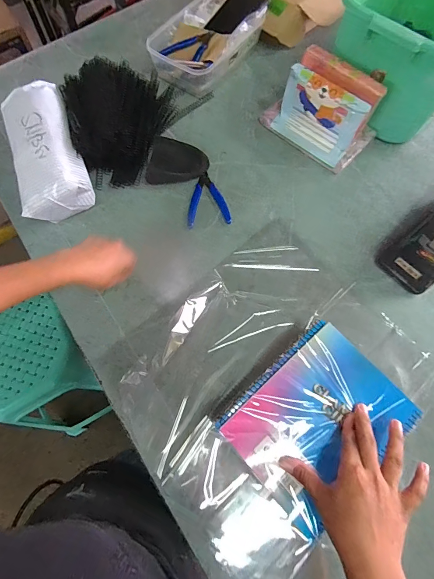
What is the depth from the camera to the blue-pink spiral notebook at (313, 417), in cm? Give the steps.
Opposite edges: (375, 366), (262, 485)
Physical size parallel to the image plane ≈ 20.3 cm
Apparent size = √((375 − 262)² + (485 − 366)²) = 164 px
Focal length ≈ 320 px
Depth = focal length × physical size / apparent size = 320 × 20.3 / 164 = 39.6 cm
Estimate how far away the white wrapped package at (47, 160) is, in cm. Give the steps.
Opposite edges: (19, 87), (64, 220)
Physical size parallel to the image plane ≈ 25.5 cm
Apparent size = √((64 − 19)² + (220 − 87)²) = 140 px
Depth = focal length × physical size / apparent size = 320 × 25.5 / 140 = 58.3 cm
